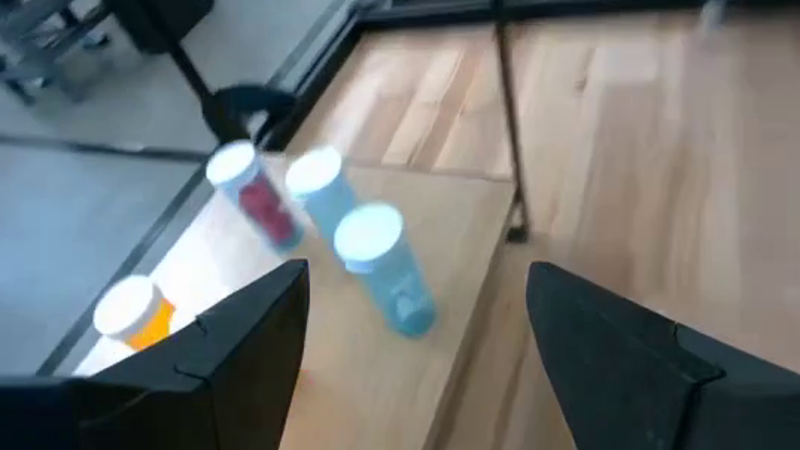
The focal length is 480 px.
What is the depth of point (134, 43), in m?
2.932
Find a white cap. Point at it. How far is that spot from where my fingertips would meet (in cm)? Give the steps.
Where the fingertips would meet: at (429, 285), depth ~ 11.0 cm
White cap: at (370, 228), depth ~ 16.9 cm
Ahead = object depth - fingertip depth = 16.9 - 11.0 = 5.9 cm
Right of the fingertips ~ -1.5 cm
Down from the fingertips ~ -0.9 cm
Straight-line distance = sqrt(ahead**2 + right**2 + down**2) = sqrt(5.9**2 + (-1.5)**2 + (-0.9)**2) = 6.2 cm
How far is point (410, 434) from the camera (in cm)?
18.3
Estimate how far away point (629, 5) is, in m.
0.388
